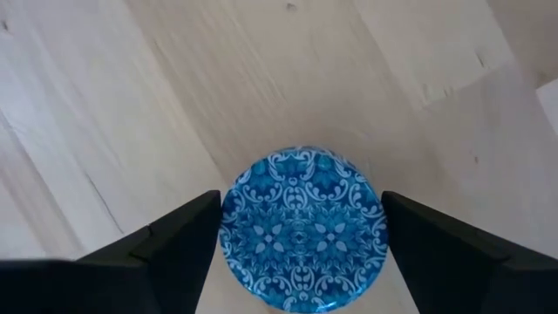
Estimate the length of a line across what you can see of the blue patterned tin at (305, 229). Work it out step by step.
Actual size ~ 5.8 cm
Edges: (230, 268), (375, 195)
Apparent size = sqrt((375 - 230)**2 + (268 - 195)**2) = 162 px
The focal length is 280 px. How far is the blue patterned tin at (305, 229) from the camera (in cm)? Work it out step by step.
Depth = focal length * actual size / apparent size = 280 * 5.8 / 162 = 10.0 cm
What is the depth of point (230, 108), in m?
0.134
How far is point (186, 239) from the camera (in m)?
0.075
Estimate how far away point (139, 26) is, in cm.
13.5
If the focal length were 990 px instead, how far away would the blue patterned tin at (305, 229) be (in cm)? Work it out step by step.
Depth = focal length * actual size / apparent size = 990 * 5.8 / 162 = 35.4 cm
